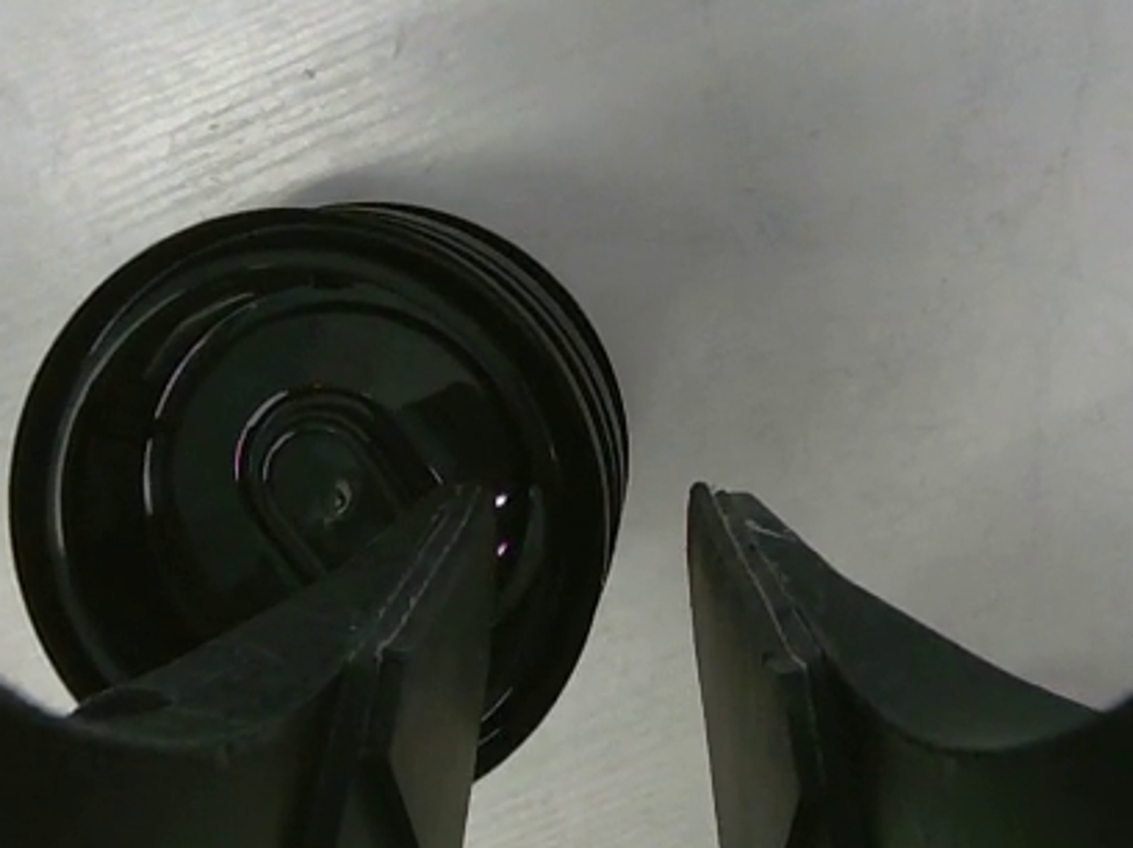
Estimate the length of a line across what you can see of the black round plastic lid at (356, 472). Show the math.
Physical size: about 8.8 cm
Edges: (27, 411), (615, 521)
Size in the image = sqrt((615 - 27)^2 + (521 - 411)^2) = 598 px
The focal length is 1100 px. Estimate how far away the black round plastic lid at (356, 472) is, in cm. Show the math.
Distance from the camera = focal length * physical size / size in the image = 1100 * 8.8 / 598 = 16.2 cm
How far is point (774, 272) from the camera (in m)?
0.217
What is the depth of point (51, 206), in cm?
20.1
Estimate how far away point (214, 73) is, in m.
0.199
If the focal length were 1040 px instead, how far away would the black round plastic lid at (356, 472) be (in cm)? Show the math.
Distance from the camera = focal length * physical size / size in the image = 1040 * 8.8 / 598 = 15.3 cm
